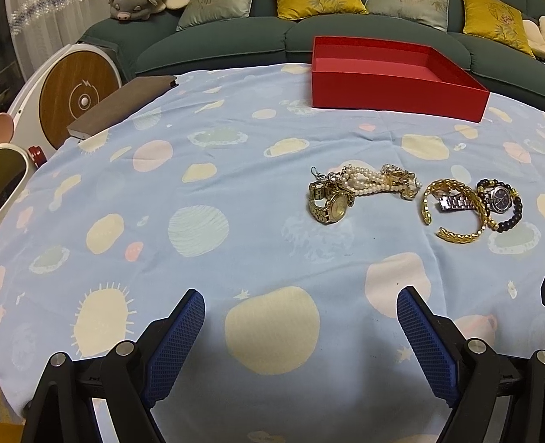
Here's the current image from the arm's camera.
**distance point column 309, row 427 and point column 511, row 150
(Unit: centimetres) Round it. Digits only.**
36

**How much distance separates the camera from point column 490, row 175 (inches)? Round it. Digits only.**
8

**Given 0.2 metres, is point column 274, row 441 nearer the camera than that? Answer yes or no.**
Yes.

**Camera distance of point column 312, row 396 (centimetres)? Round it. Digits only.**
12

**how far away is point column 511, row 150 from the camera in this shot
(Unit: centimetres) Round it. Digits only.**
23

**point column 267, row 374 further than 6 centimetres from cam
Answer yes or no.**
Yes.

